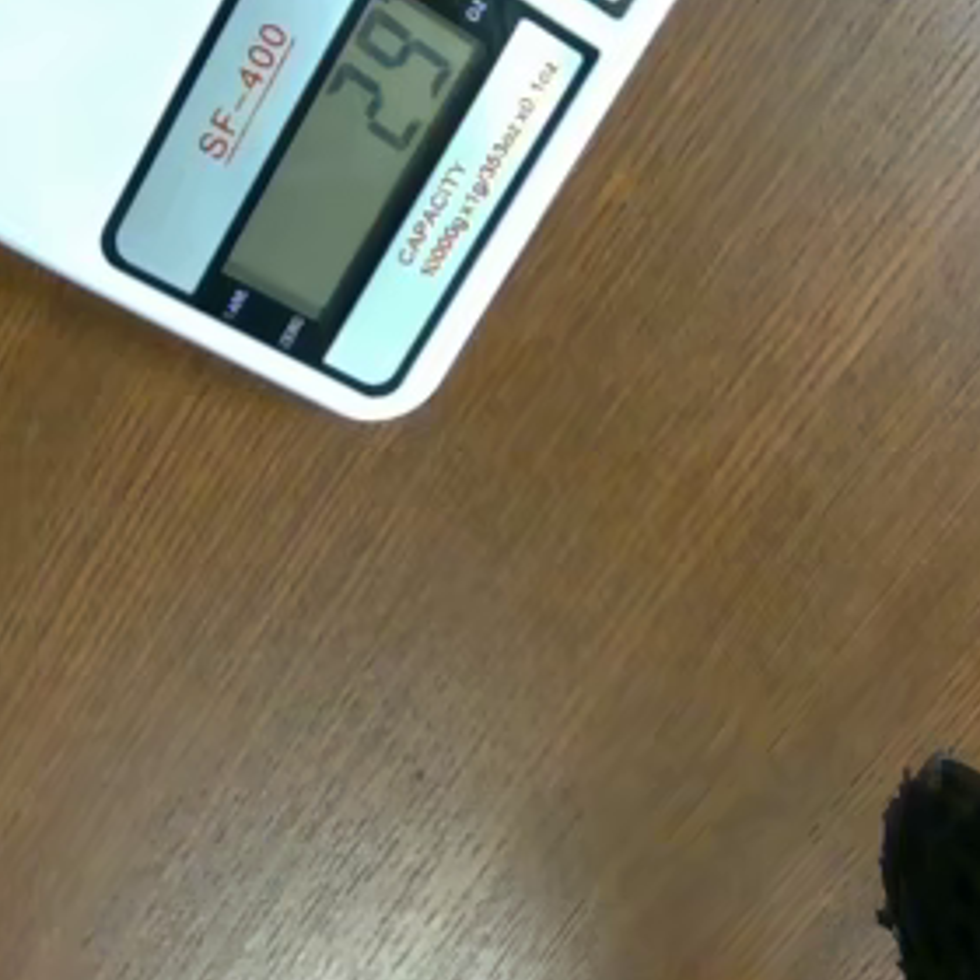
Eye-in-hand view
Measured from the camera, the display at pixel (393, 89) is 18.0 cm away.
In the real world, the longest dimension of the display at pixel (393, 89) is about 5.2 cm.
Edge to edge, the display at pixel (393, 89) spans 1.8 cm.
